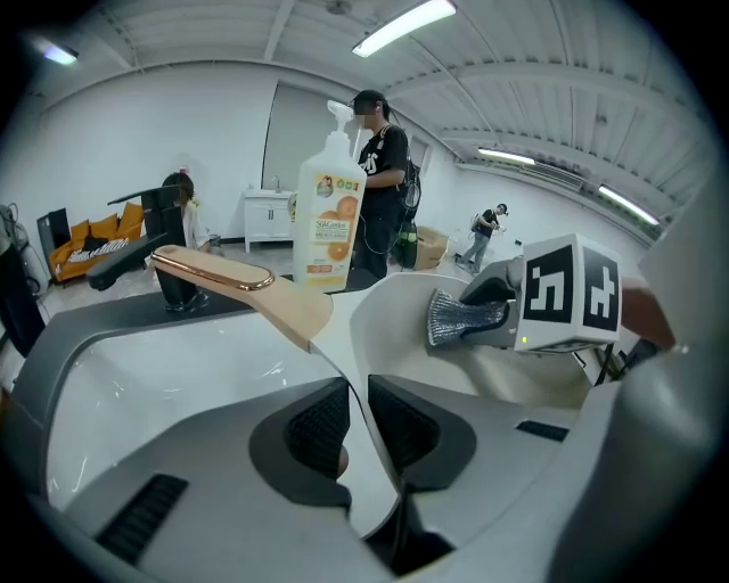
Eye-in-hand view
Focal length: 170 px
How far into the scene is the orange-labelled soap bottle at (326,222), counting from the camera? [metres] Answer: 0.242 metres
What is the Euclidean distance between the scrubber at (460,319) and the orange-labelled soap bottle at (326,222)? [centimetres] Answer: 24.3 centimetres
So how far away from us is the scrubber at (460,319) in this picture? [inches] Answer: 8.9 inches
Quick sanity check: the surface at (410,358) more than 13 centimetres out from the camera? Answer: yes
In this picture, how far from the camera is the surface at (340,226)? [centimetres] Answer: 25.5 centimetres
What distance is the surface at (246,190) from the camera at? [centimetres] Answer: 193.9 centimetres
